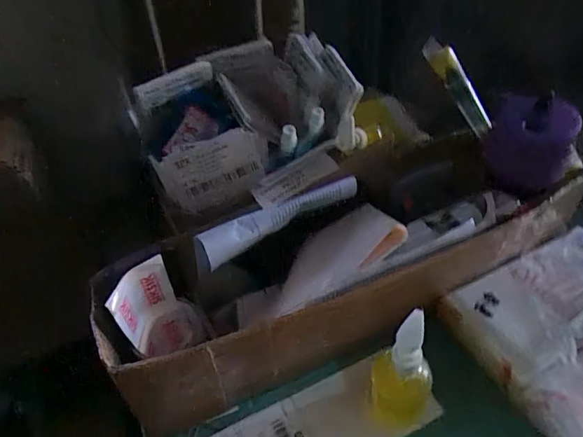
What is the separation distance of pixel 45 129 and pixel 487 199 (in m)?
0.590

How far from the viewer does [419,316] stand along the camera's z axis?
1.504 feet

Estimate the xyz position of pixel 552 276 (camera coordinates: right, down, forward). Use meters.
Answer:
(0.327, 0.072, 0.578)

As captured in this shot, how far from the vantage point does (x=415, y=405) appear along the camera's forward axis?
517mm

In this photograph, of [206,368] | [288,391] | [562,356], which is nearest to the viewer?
[206,368]

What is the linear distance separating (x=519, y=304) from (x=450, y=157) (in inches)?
8.44

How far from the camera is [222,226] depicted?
1.676ft

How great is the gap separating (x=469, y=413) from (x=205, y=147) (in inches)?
16.35

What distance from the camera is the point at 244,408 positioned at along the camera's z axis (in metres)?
0.532

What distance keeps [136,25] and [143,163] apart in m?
0.165

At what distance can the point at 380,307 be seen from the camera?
0.527 meters

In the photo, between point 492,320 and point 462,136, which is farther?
point 462,136

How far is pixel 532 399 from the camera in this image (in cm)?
48.2

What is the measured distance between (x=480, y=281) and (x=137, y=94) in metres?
0.492

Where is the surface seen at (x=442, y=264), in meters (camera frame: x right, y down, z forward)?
(0.170, 0.052, 0.515)

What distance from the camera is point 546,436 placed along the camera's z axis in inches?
18.51

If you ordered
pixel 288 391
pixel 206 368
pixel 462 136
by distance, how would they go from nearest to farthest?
pixel 206 368, pixel 288 391, pixel 462 136

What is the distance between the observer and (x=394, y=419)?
1.692 feet

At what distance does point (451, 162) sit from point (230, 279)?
0.345 meters

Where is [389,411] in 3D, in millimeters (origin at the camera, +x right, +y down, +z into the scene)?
(111, 221, 520)

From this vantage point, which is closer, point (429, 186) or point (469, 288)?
point (469, 288)

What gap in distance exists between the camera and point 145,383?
1.430ft

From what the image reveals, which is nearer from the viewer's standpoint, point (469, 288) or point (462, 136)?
point (469, 288)
